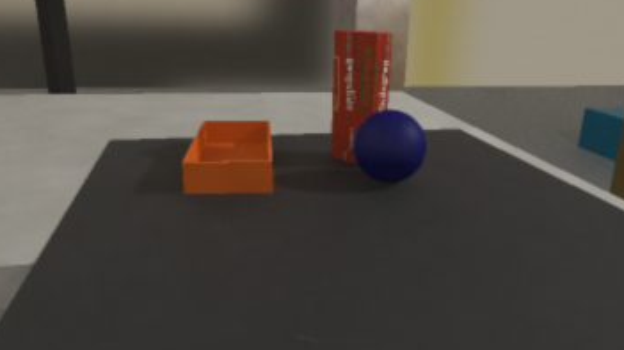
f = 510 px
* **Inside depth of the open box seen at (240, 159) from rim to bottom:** 0.02m
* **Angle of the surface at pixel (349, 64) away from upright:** 0°
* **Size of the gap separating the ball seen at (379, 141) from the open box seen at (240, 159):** 0.06m
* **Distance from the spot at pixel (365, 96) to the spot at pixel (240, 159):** 0.12m
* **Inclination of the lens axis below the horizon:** 19°
